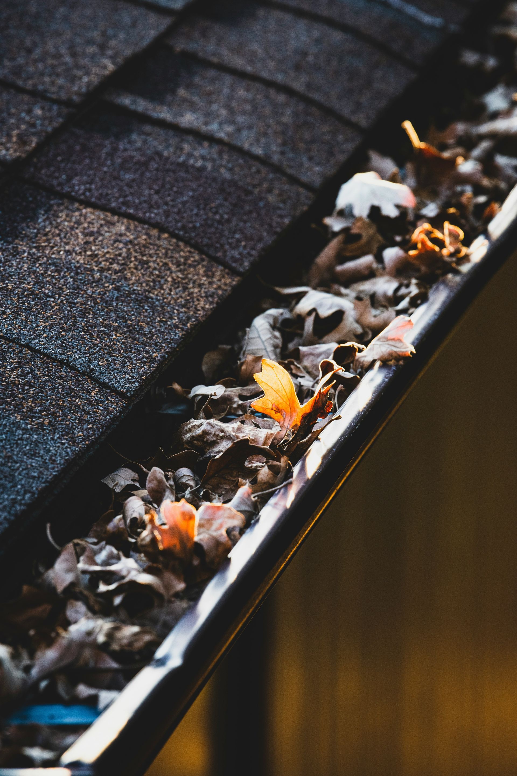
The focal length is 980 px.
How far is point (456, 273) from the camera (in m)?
0.713
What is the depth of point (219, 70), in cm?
86.5
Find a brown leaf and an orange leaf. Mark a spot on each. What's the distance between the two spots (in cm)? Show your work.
Brown leaf: at (221, 435), depth ≈ 61.3 cm
Orange leaf: at (287, 397), depth ≈ 60.9 cm
Offset in the image plane ≈ 4.8 cm
Depth offset = 61.3 - 60.9 = 0.4 cm
Distance = √(offset in the image plane² + depth offset²) = √(4.8² + 0.4²) = 4.8 cm
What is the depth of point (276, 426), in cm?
62.5
